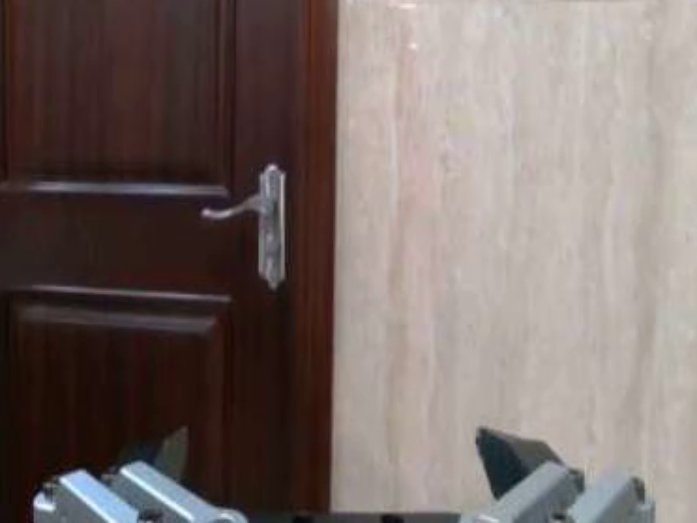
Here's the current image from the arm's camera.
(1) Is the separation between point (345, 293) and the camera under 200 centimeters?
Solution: Yep.
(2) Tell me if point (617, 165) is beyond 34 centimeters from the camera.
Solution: Yep.
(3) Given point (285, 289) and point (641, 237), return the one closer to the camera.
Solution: Point (641, 237).
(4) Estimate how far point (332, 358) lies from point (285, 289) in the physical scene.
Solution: 15 centimeters.
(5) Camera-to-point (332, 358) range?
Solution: 89 centimeters.
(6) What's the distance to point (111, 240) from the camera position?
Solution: 102 centimeters.
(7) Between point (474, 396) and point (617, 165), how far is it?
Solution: 30 centimeters.
